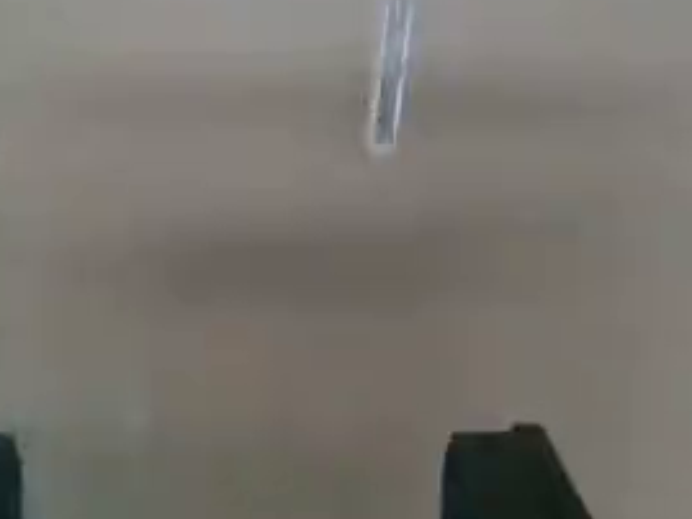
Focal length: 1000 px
- lens-to-surface at (57, 453) distance: 57.2 cm.
- spatial distance the surface at (70, 193) to the surface at (649, 235): 31.2 cm.
- the surface at (657, 237) distance from lens: 54.9 cm.
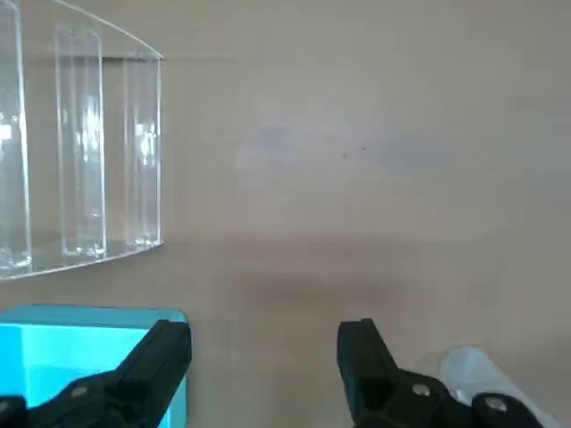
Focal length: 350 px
- lens-to-surface at (55, 33) distance: 56.0 cm.
- spatial distance the surface at (113, 95) to the surface at (271, 411): 62.0 cm.
- the surface at (229, 321) distance from lens: 61.2 cm.
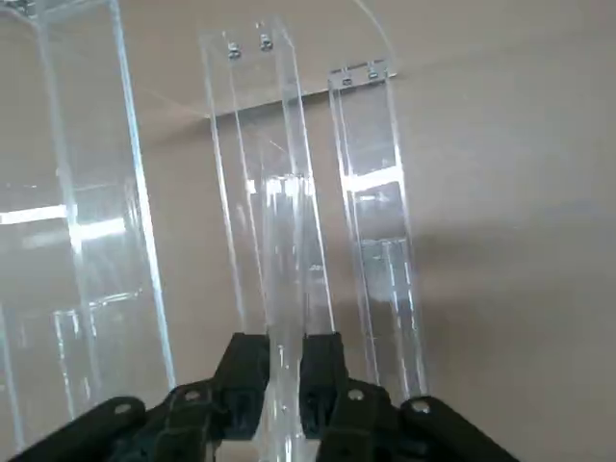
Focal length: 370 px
- lens-to-surface at (180, 232) distance: 32.8 cm.
- spatial distance the surface at (180, 232) to the surface at (15, 396): 26.4 cm.
- the surface at (299, 34) distance from lens: 29.3 cm.
